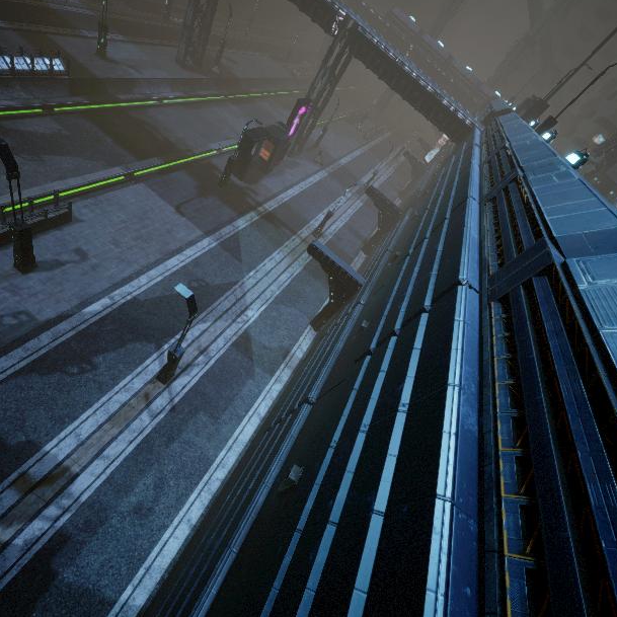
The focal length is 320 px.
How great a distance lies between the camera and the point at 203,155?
89.8 feet

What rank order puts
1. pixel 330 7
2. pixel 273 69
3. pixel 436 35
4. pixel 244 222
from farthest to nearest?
pixel 436 35, pixel 273 69, pixel 330 7, pixel 244 222

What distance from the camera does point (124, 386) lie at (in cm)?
1321

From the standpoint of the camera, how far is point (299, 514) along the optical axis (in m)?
5.15

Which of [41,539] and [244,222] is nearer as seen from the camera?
[41,539]

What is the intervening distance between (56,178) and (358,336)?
19.9m

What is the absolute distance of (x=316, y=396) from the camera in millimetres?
10399

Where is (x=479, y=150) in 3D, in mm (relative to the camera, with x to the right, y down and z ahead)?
(9784, -9026, 18677)

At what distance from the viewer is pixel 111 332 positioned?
1421cm

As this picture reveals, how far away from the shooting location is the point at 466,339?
4.91 m

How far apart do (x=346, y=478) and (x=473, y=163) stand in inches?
606

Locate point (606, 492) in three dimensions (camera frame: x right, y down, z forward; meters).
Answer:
(2.19, 1.36, 2.39)

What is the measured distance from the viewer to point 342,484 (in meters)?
4.68

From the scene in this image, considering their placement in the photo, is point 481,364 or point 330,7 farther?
point 330,7

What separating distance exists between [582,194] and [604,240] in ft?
7.33

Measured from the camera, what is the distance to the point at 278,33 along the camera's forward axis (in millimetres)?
62489

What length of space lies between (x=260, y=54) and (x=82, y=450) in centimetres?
5766

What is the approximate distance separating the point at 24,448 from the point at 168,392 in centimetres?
482

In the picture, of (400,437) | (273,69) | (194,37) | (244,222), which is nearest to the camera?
(400,437)

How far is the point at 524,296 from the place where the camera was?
5004 mm

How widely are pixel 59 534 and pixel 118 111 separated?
1103 inches

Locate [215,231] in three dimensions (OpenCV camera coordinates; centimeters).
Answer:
(-616, -506, 2139)

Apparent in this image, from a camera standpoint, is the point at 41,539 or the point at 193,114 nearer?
the point at 41,539
